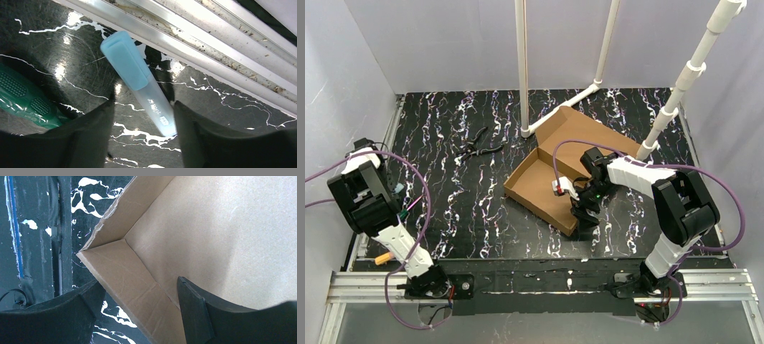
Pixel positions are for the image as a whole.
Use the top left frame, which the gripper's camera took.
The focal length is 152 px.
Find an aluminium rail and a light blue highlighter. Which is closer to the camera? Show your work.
Aluminium rail: at (210, 46), depth: about 14.4 cm
Light blue highlighter: at (134, 72), depth: about 11.9 cm
Comparison: 11.9 < 14.4
Answer: light blue highlighter
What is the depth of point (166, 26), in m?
0.127
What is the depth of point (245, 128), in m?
0.187
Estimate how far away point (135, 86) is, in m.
0.124
